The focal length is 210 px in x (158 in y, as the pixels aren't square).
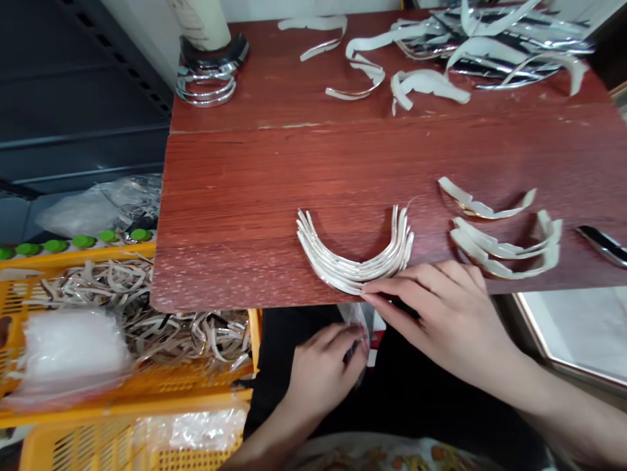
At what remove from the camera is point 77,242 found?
0.529 meters

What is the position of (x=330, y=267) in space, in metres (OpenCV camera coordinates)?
(0.017, 0.041, 0.200)

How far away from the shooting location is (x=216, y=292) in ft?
0.643

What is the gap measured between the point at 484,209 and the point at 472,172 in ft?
0.230

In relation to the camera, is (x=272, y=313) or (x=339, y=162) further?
(x=272, y=313)

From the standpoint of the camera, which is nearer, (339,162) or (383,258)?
(383,258)

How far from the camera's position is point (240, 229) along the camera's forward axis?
0.742 feet

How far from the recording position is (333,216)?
0.231 m

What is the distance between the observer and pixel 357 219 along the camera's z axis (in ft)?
0.754

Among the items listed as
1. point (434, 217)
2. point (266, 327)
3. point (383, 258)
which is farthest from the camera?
point (266, 327)

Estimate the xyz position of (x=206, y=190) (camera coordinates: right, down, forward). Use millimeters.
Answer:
(-126, -70, 241)

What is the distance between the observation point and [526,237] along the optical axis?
0.757ft

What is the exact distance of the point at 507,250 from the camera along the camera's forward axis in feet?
0.665

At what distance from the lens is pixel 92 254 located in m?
0.544

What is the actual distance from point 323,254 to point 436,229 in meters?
0.131

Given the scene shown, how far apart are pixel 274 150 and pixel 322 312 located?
13.64 inches

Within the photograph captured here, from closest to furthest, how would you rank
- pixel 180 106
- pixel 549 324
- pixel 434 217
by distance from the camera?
pixel 434 217
pixel 180 106
pixel 549 324

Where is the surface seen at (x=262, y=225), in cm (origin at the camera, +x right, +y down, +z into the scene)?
(-5.7, -1.5, 22.8)

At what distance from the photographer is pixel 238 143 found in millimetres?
261

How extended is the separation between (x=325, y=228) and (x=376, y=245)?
5.9cm

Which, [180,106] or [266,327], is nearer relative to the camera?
[180,106]

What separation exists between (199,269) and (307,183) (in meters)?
0.173

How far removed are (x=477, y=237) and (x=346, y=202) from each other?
0.448 feet
